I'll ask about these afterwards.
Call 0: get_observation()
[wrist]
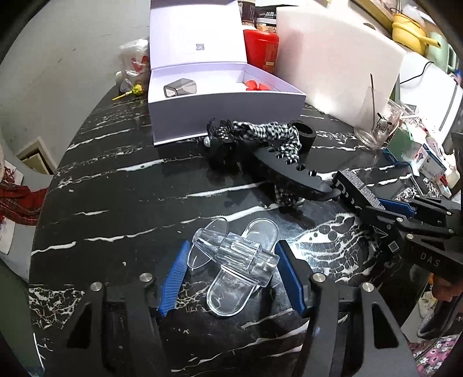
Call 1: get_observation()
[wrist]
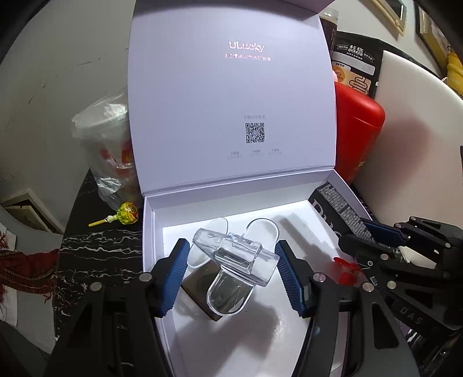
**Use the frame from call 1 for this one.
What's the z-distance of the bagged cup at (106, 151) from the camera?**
The depth is 143 mm.

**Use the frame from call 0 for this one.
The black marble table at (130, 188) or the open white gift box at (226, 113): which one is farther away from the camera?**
The farther one is the open white gift box.

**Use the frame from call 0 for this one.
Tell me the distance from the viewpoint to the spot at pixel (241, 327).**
The depth is 97 mm.

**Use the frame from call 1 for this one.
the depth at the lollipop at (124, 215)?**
That's 182 mm.

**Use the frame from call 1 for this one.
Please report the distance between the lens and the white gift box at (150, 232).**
The white gift box at (150, 232) sits about 144 mm away.

